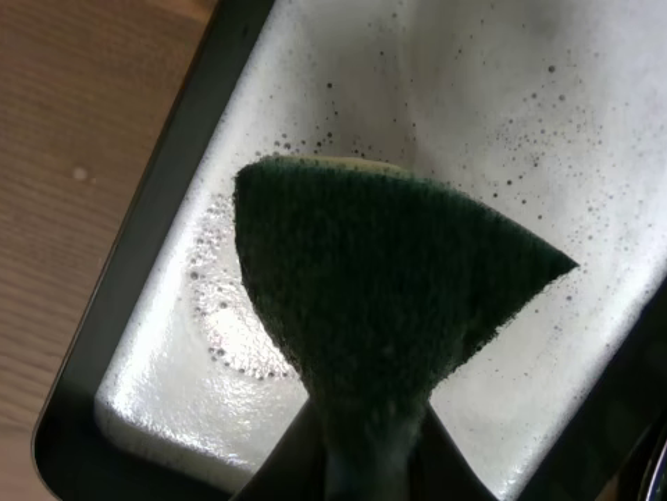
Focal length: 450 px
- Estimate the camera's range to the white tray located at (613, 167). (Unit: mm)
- roughly 162mm
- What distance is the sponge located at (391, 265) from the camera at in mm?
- roughly 68mm
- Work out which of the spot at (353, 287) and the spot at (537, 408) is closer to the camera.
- the spot at (353, 287)
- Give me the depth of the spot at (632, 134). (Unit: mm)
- roughly 159mm
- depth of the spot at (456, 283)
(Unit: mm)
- roughly 70mm
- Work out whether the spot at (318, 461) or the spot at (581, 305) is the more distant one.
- the spot at (581, 305)
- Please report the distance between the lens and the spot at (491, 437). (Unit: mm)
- roughly 186mm
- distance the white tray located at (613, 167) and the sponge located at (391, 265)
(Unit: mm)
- roughly 140mm
